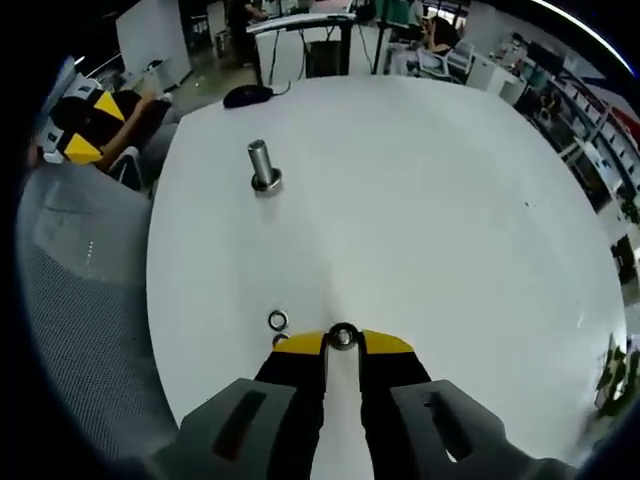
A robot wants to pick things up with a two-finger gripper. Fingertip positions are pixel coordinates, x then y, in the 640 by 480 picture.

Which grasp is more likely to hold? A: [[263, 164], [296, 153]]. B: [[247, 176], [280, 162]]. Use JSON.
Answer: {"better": "B", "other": "finger_hits_object"}

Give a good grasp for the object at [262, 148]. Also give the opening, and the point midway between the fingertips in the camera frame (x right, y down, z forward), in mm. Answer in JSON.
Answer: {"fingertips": [[244, 170], [281, 161]], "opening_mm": 42, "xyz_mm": [-79, -79, 208]}

